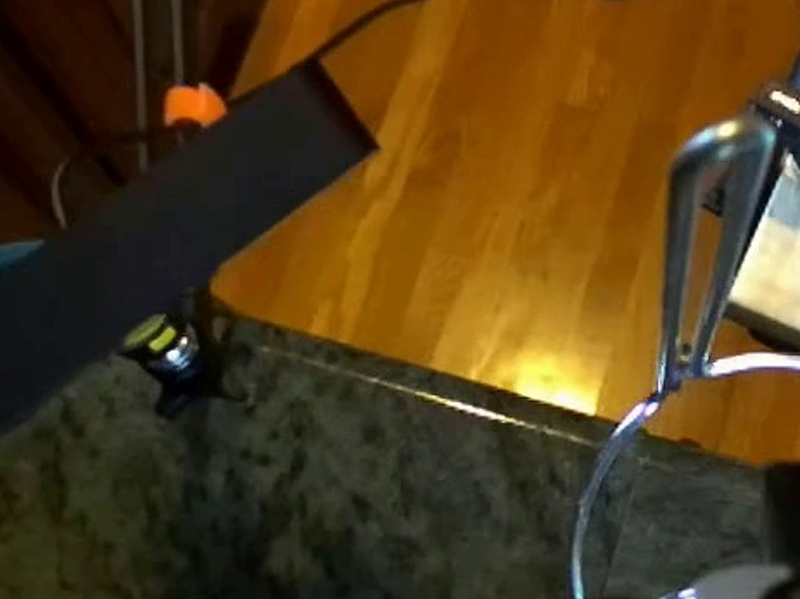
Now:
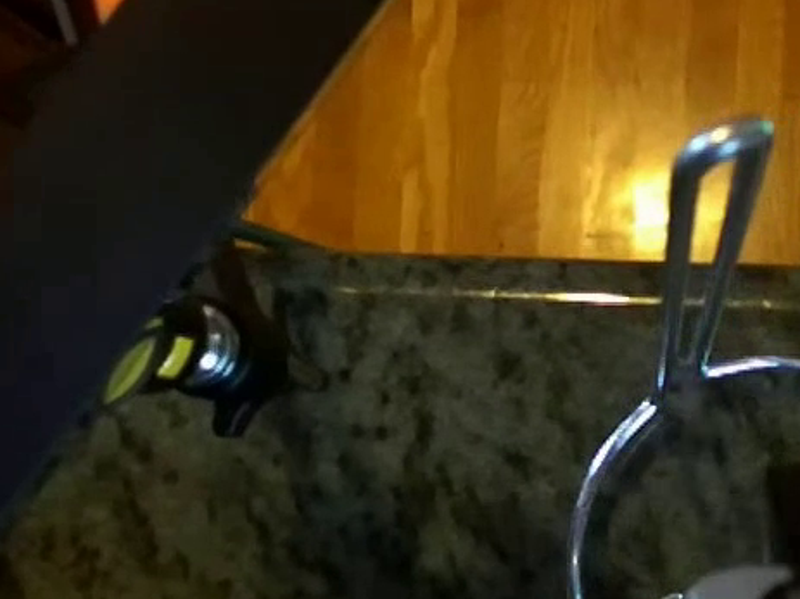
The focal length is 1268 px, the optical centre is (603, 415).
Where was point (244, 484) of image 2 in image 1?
[149, 471]
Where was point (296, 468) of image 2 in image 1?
[192, 469]
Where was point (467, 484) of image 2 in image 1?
[318, 513]
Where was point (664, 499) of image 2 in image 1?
[462, 559]
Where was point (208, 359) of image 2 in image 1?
[173, 353]
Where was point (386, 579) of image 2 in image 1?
[237, 569]
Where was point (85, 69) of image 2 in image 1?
[183, 149]
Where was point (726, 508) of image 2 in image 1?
[506, 576]
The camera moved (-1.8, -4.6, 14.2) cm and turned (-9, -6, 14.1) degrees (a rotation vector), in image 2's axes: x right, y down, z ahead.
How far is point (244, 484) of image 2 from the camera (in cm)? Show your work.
Same point in image 1: (149, 471)
Lens distortion: small
Without the rotation = (149, 471) rotated by (9, 6, -14.1) degrees = (295, 364)
Shift in y = 364 - 484 = -120 px
Pixels from centre = 364 - 415 = -51 px
Depth = (focal length * move down - pixels from centre * move ahead) / shift = (1268 * (-4.6) - (-51) * 14.2) / (-120) = (-5832.8 - (-724.2)) / (-120) = -5108.6 / (-120) = 42.6 cm
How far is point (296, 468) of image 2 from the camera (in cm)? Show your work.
Same point in image 1: (192, 469)
Lens distortion: small
Without the rotation = (192, 469) rotated by (9, 6, -14.1) degrees = (334, 352)
Shift in y = 352 - 468 = -116 px
Pixels from centre = 352 - 415 = -63 px
Depth = (focal length * move down - pixels from centre * move ahead) / shift = (1268 * (-4.6) - (-63) * 14.2) / (-116) = (-5832.8 - (-894.6)) / (-116) = -4938.2 / (-116) = 42.6 cm
